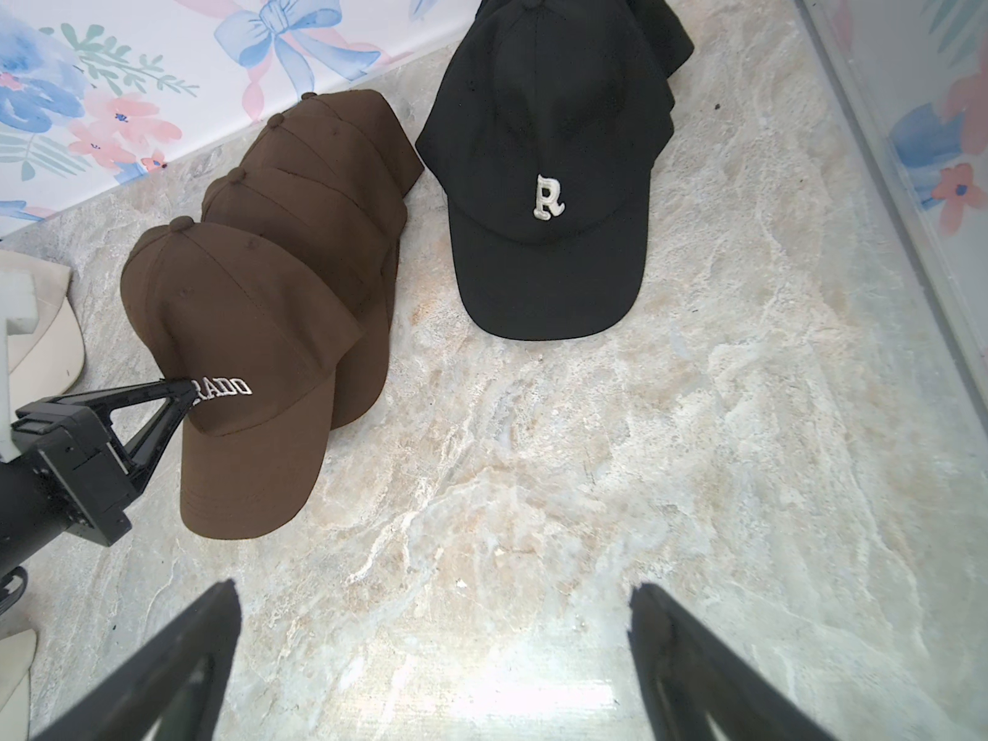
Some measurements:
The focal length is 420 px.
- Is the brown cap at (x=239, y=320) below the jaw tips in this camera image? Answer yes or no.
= No
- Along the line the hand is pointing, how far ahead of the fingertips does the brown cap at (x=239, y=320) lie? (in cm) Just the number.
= 21.1
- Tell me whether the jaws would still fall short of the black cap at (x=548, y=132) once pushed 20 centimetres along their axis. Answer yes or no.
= Yes
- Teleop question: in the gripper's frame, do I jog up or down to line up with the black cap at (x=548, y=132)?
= up
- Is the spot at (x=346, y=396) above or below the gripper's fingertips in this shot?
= Above
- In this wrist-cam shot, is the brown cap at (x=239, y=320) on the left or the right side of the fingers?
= left
